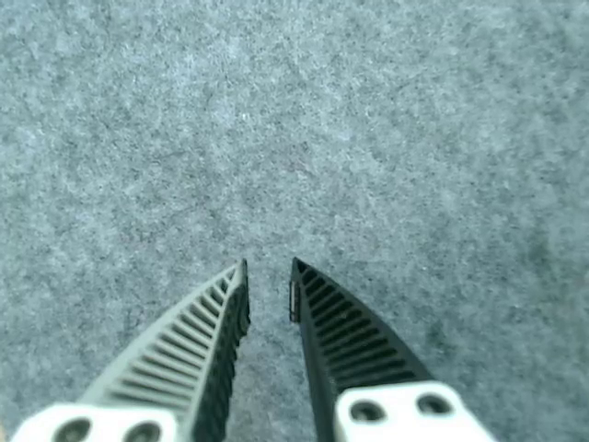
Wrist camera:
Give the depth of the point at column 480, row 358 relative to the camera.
13.4 cm
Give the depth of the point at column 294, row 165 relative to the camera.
13.4 cm
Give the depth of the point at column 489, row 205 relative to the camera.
13.6 cm
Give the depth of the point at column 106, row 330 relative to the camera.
13.3 cm
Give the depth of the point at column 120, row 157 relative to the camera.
13.4 cm
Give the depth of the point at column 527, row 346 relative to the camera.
13.4 cm
